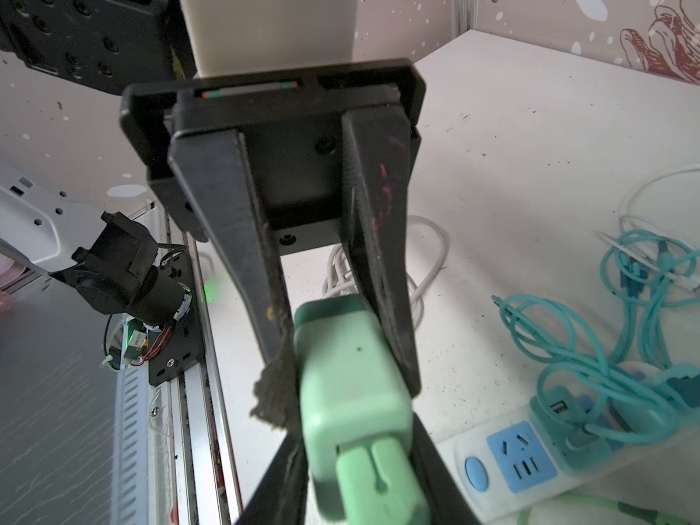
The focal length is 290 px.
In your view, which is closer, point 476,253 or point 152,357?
point 476,253

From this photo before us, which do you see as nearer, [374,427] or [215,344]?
[374,427]

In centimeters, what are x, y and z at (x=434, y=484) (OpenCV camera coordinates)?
(1.9, 4.6, 6.5)

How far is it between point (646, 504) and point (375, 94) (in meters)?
0.30

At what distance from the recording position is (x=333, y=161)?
0.11 m

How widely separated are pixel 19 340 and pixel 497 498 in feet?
2.35

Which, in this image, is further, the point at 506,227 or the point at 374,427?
the point at 506,227

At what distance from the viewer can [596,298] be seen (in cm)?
27.8

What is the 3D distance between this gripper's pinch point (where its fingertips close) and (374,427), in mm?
33

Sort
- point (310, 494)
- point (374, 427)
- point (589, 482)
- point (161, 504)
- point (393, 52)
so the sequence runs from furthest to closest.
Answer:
point (393, 52), point (161, 504), point (589, 482), point (310, 494), point (374, 427)

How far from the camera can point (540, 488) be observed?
0.20 metres

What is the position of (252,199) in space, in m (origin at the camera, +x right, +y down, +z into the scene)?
(-0.027, -0.017, 0.082)

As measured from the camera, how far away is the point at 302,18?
0.09 metres

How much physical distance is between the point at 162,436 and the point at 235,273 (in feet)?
1.16

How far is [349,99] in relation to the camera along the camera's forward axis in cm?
9.5

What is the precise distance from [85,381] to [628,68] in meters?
0.89

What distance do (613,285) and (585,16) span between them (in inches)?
18.85

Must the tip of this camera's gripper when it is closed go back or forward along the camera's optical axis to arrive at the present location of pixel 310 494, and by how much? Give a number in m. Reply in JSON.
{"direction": "forward", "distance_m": 0.094}

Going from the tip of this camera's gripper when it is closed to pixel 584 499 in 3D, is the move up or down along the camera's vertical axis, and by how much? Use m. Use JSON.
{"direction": "down", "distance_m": 0.109}

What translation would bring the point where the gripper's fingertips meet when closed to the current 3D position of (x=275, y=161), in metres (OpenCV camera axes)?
(-0.027, -0.082, 0.007)

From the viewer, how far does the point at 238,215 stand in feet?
0.27

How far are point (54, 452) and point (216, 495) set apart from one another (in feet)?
0.78

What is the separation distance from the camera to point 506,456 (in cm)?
21.2

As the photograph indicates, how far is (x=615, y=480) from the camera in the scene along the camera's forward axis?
0.21 metres

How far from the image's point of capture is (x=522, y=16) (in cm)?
57.2

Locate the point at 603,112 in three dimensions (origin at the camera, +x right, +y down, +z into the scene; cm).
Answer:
(35.3, -19.5, 39.8)

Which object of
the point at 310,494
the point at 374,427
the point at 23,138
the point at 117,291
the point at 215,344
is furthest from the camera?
the point at 23,138
